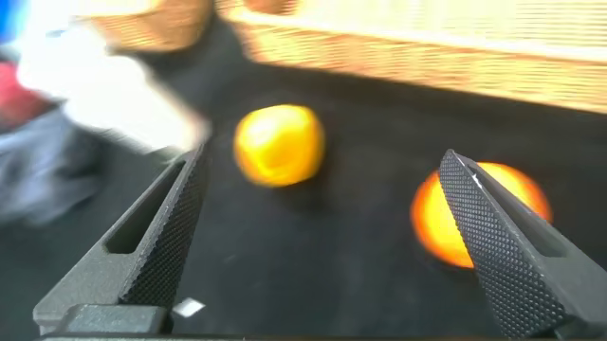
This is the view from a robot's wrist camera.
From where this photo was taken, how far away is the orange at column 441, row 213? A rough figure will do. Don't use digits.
Eight inches
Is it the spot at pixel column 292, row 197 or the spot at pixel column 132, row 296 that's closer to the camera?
The spot at pixel column 132, row 296
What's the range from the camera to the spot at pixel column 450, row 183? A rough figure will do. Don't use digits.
Five inches
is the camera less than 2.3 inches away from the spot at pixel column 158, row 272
No
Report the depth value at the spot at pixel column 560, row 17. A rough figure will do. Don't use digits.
Ten inches
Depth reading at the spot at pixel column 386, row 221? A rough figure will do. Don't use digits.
Ten inches
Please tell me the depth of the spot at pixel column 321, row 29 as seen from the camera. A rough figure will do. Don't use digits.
Ten inches
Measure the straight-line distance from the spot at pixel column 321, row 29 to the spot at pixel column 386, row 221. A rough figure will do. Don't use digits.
Seven inches
